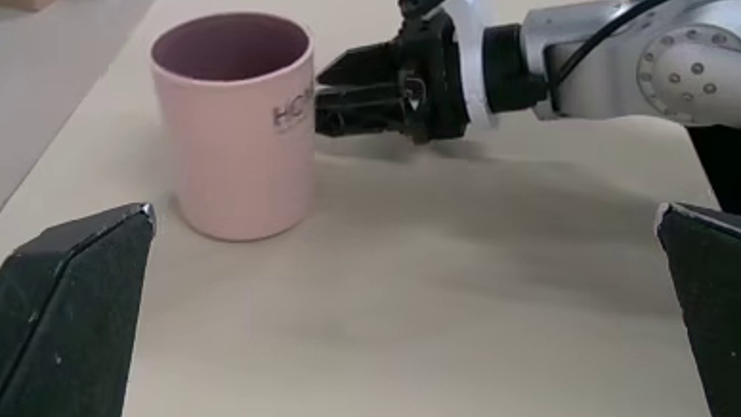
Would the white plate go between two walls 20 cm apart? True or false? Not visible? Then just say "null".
null
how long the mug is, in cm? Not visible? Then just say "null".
12.4 cm
